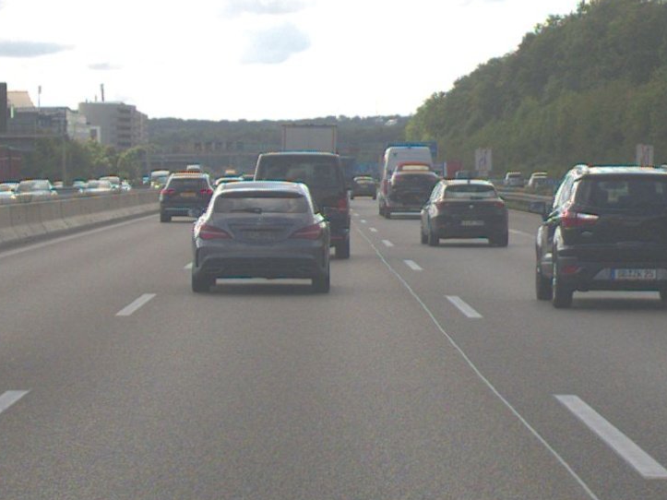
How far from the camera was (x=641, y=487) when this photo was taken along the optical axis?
15.3 meters

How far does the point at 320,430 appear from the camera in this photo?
18543mm

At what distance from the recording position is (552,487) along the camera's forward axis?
1529 cm

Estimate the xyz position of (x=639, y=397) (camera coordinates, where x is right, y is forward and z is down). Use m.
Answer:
(2.07, 21.39, 0.99)

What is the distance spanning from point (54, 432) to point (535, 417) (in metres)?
3.11

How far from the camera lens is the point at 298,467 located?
53.1ft

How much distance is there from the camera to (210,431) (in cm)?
1841

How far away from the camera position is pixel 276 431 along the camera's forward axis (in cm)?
1848

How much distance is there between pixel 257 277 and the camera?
39006 mm

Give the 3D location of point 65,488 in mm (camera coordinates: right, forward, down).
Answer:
(-1261, 14938, 1119)

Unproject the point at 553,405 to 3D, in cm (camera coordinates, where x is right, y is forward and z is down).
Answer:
(142, 2042, 100)

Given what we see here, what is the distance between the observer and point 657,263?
113 feet

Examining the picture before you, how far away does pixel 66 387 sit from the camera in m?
21.9

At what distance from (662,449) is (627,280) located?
18.5 meters
